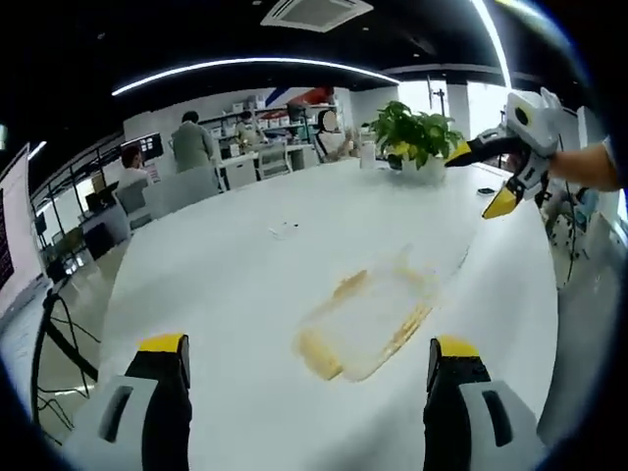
the surface at (282, 242) z-depth = 43.3 cm
the surface at (377, 203) z-depth = 56.1 cm
the surface at (449, 248) z-depth = 33.8 cm
the surface at (212, 199) z-depth = 86.0 cm
the surface at (367, 222) z-depth = 46.9 cm
the surface at (198, 188) z-depth = 114.4 cm
depth reading for the surface at (346, 103) = 582.0 cm
